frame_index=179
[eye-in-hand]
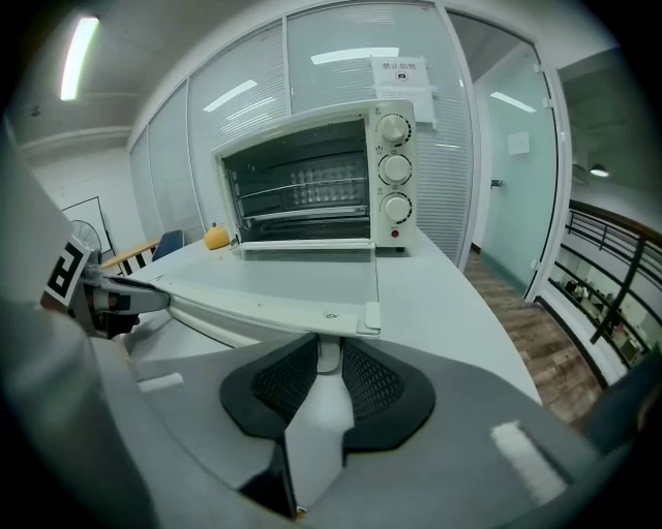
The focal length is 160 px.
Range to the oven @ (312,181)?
46.7 centimetres.
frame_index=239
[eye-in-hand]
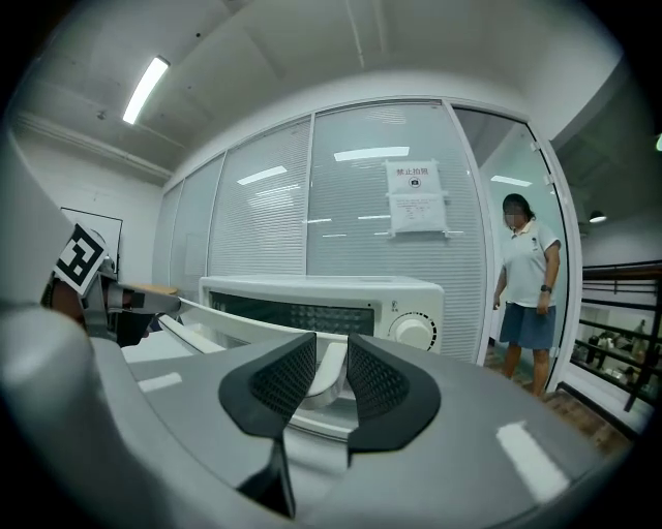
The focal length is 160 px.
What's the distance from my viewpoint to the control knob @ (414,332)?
13.7 centimetres.
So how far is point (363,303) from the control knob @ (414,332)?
6.2 centimetres.
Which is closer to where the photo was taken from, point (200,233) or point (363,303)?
Point (363,303).
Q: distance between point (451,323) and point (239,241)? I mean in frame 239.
155.1 centimetres.
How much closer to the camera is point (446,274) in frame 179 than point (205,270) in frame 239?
104.6 centimetres.
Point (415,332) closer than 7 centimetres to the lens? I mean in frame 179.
No.
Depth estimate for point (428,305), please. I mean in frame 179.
15.9 centimetres.
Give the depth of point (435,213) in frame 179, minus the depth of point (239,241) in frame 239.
-31.7 centimetres.
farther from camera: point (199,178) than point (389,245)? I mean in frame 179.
Yes.
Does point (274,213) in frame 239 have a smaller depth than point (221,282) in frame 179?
No.
